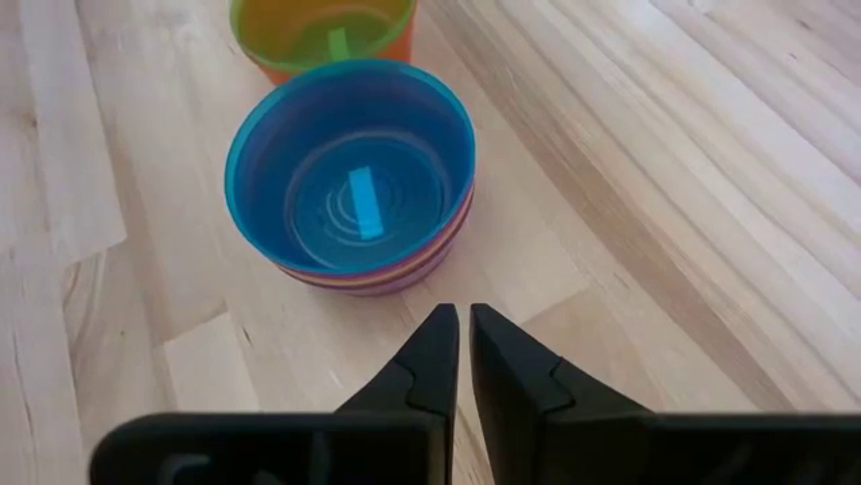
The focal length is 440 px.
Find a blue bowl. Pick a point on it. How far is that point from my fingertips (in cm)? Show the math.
Where the fingertips would meet: pixel (470, 321), depth ≈ 10.9 cm
Blue bowl: pixel (351, 159), depth ≈ 24.7 cm
Ahead = object depth − fingertip depth = 24.7 − 10.9 = 13.8 cm
Right of the fingertips ≈ -5.4 cm
Down from the fingertips ≈ -6.8 cm
Straight-line distance = √(ahead² + right² + down²) = √(13.8² + (-5.4)² + (-6.8)²) = 16.3 cm
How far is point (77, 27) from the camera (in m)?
0.364
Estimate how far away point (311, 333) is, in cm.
23.9
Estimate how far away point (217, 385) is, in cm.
23.2
